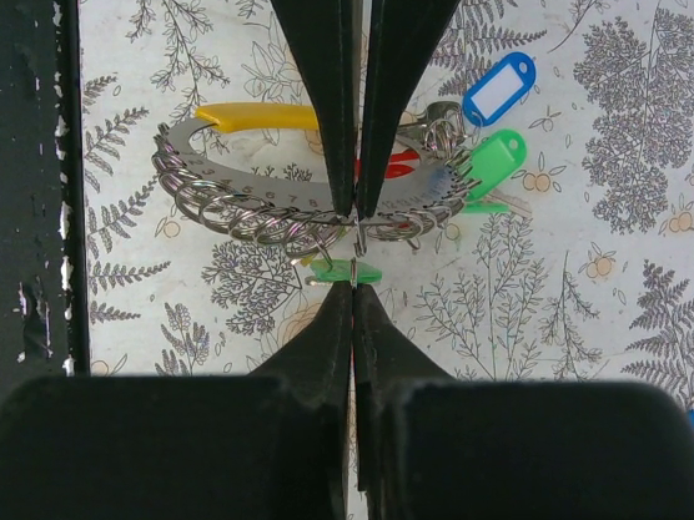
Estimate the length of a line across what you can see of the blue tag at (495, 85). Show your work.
Real span ≈ 2.2 cm
Edge pixels: (485, 74), (513, 104)
Apparent span = √((513 - 485)² + (104 - 74)²) = 41 px
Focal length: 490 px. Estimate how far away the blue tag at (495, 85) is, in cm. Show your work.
Distance = focal length × real span / apparent span = 490 × 2.2 / 41 = 26.3 cm
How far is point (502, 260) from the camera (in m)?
0.26
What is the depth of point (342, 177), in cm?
13.5
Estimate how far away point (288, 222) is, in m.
0.15
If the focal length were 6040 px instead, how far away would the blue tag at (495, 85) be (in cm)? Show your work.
Distance = focal length × real span / apparent span = 6040 × 2.2 / 41 = 324.1 cm
